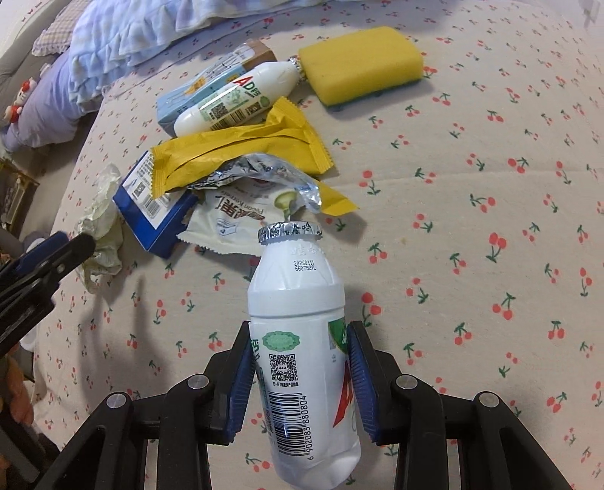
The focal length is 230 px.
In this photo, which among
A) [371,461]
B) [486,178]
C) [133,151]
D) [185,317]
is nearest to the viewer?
[371,461]

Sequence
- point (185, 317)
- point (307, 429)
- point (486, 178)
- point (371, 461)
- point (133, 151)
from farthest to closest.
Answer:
point (133, 151) > point (185, 317) > point (486, 178) > point (371, 461) > point (307, 429)

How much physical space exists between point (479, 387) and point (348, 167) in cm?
16.7

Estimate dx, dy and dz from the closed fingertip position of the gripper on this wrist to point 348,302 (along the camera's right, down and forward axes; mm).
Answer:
(26, -7, 22)

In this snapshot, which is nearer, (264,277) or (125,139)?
(264,277)

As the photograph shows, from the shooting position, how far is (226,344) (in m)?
0.17

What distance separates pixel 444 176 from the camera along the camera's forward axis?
15.8 cm

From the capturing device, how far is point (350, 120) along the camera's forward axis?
0.19 metres

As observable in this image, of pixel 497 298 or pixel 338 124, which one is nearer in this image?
pixel 497 298

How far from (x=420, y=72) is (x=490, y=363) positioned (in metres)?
0.21

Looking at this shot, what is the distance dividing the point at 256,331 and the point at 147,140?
29.1cm

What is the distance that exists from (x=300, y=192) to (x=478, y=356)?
0.15 meters

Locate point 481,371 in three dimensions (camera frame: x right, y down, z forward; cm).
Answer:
(10.4, 6.9, 11.6)

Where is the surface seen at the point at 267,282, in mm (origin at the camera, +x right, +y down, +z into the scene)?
(-12, 11, 97)

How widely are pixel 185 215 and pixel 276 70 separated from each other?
14.4 centimetres

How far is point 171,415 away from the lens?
5.7 cm

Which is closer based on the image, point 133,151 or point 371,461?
point 371,461

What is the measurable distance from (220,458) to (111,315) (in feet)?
0.56

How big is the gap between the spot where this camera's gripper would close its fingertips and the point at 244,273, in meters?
0.07

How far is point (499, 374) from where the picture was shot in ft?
0.36

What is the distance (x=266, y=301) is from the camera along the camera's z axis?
94mm

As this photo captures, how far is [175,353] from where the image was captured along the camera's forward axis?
0.18 meters

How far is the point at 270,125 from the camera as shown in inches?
7.08

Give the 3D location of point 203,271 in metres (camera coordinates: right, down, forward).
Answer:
(-0.074, 0.016, 0.190)

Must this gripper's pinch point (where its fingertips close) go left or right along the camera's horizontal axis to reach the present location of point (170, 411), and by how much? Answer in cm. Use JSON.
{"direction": "left", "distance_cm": 3.8}

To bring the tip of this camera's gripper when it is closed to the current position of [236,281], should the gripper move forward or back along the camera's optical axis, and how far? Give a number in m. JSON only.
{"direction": "forward", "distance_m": 0.049}

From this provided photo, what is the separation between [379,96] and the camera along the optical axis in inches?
7.30
